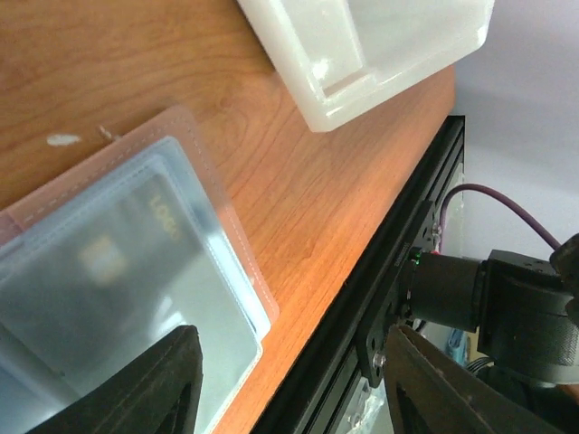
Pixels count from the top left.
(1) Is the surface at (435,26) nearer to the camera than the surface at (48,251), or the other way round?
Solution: the surface at (48,251)
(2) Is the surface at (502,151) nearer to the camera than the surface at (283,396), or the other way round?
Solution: the surface at (283,396)
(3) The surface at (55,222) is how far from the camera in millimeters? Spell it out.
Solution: eighty-one millimetres
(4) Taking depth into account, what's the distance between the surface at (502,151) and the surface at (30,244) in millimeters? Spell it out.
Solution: five hundred eighty-eight millimetres
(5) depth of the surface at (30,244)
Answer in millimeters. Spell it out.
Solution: seventy-seven millimetres
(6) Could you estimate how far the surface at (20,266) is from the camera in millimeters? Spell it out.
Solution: seventy-five millimetres
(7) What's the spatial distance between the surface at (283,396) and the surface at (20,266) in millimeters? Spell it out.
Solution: one hundred sixty-nine millimetres
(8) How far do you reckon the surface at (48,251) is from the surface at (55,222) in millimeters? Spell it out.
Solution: seven millimetres
